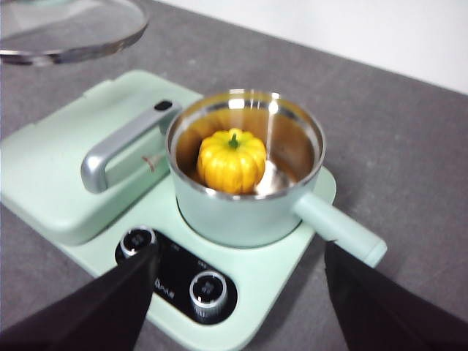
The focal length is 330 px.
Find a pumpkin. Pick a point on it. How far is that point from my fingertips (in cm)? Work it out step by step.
Where the fingertips would meet: pixel (242, 253), depth ~ 12.3 cm
Pumpkin: pixel (230, 160), depth ~ 35.2 cm
Forward = object depth - fingertip depth = 35.2 - 12.3 = 22.9 cm
Right of the fingertips ~ -1.1 cm
Down from the fingertips ~ -4.5 cm
Straight-line distance = sqrt(forward**2 + right**2 + down**2) = sqrt(22.9**2 + (-1.1)**2 + (-4.5)**2) = 23.4 cm
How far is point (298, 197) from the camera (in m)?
0.295
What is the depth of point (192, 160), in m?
0.374
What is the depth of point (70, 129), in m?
0.406
